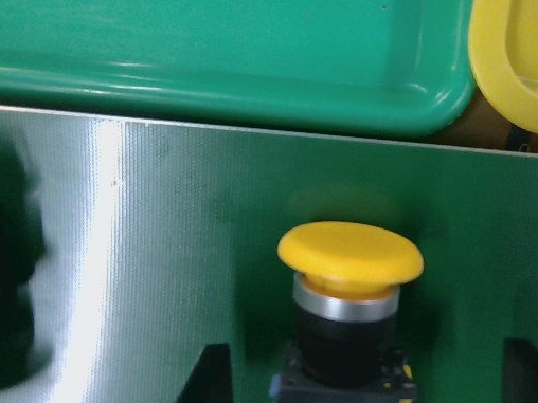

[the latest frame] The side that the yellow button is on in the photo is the right.
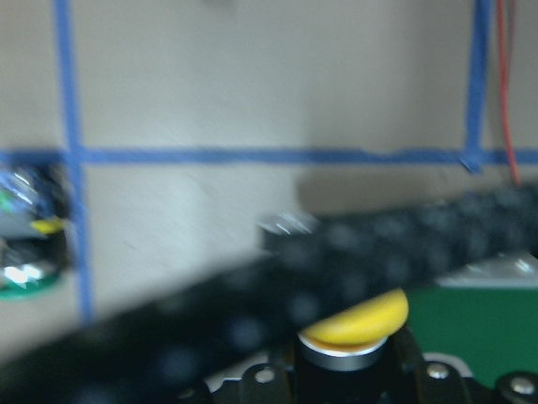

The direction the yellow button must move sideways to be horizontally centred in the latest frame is left.
